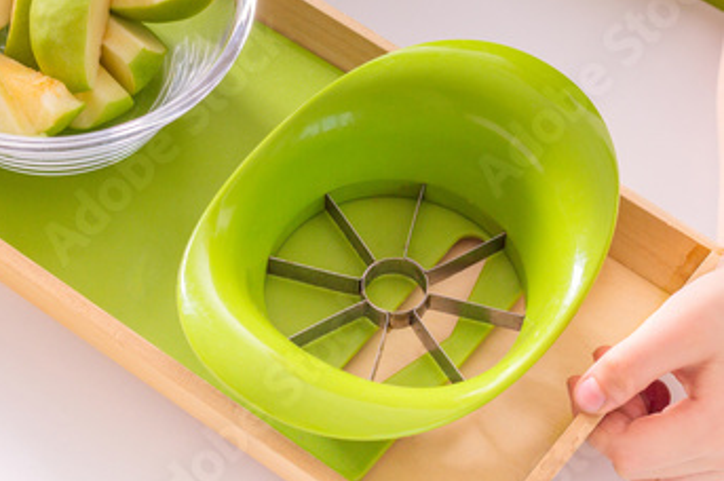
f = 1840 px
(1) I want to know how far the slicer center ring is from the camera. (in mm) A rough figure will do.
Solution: 695
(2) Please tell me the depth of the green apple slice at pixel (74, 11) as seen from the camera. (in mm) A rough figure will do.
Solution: 702
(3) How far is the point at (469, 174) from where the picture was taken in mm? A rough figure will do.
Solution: 695
